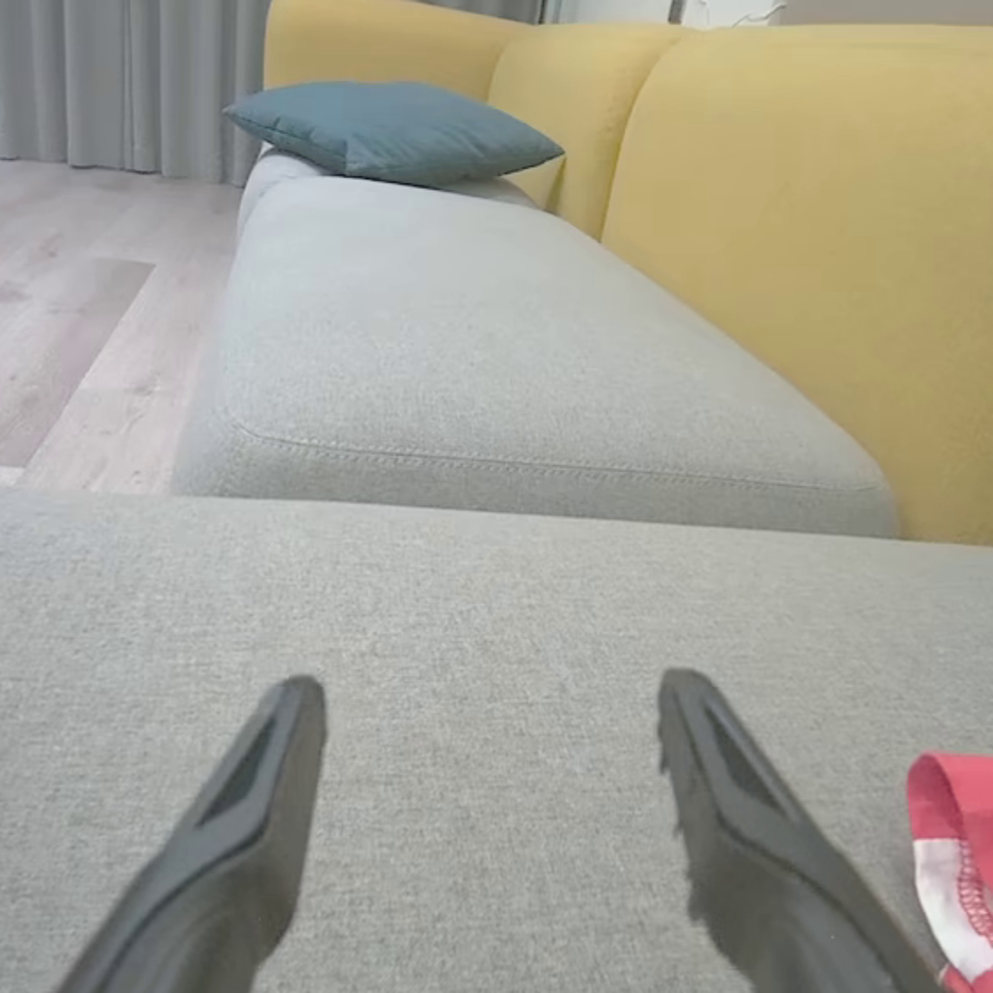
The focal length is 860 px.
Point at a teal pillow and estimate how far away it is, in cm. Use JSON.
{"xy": [404, 132], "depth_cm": 148.5}
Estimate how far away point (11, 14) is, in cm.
285.6
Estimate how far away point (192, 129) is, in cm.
317.0
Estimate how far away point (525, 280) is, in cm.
89.7
